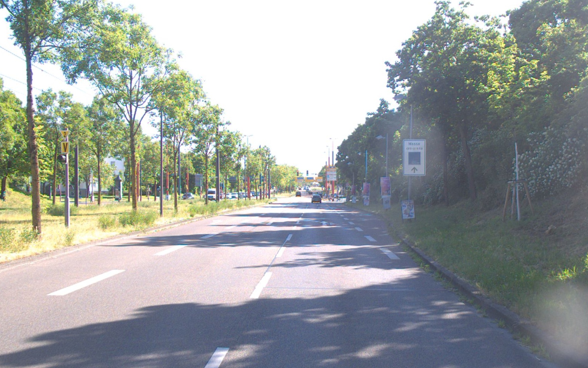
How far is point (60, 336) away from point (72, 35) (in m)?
10.9

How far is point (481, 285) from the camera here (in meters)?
9.15

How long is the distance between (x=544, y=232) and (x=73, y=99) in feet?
128

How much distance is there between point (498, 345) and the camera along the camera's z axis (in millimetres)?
6179

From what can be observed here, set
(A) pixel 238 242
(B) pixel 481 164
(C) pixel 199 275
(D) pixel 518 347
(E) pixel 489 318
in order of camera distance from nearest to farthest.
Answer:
(D) pixel 518 347
(E) pixel 489 318
(C) pixel 199 275
(A) pixel 238 242
(B) pixel 481 164

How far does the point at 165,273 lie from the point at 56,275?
1.95 meters

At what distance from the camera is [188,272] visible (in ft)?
38.3

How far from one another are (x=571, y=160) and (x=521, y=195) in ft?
13.0

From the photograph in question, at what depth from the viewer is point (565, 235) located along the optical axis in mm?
13937

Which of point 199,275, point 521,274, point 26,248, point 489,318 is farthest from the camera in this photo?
point 26,248

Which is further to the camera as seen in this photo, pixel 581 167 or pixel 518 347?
pixel 581 167

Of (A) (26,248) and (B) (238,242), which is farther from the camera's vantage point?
(B) (238,242)

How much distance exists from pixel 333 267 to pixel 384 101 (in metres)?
40.1

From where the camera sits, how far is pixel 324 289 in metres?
9.74

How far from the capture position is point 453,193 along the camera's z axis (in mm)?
41626

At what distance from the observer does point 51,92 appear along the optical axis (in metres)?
45.4

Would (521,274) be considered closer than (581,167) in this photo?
Yes

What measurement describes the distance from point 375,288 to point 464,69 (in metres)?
17.7

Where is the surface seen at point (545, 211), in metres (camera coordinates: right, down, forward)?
(7.54, 0.79, 17.77)

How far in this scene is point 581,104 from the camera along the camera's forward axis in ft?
52.3

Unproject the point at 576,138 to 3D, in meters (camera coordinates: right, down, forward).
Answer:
(8.60, -1.32, 18.06)

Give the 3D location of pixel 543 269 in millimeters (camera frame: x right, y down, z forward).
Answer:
(4243, 1388, 10099)

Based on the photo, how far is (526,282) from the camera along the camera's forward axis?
9088mm
